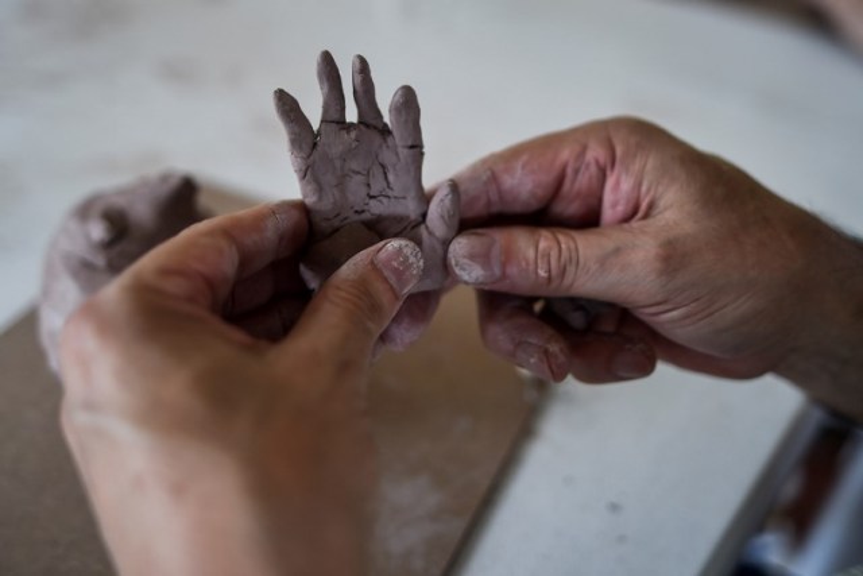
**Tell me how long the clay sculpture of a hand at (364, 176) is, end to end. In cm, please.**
8 cm

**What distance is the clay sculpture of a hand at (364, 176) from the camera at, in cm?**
37 cm

